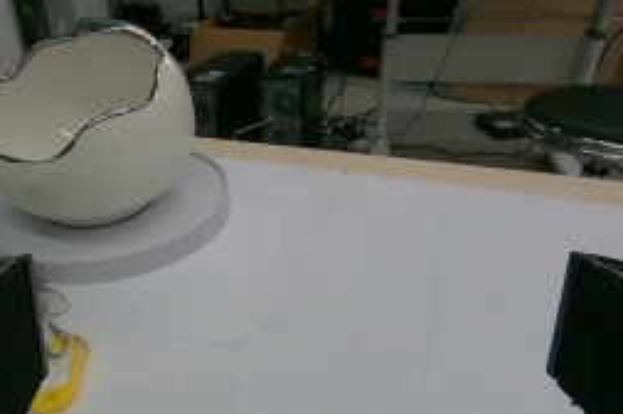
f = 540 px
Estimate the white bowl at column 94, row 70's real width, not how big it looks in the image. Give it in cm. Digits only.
12.1
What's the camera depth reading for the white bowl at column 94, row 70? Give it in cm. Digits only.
35.0
